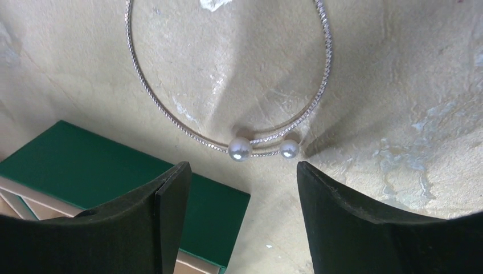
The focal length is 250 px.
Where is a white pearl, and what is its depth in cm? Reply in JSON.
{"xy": [240, 148], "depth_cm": 15.0}
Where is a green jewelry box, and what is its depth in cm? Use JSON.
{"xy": [73, 169], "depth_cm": 17.7}
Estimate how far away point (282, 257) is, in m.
0.251
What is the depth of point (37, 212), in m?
0.198
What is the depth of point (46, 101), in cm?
19.3
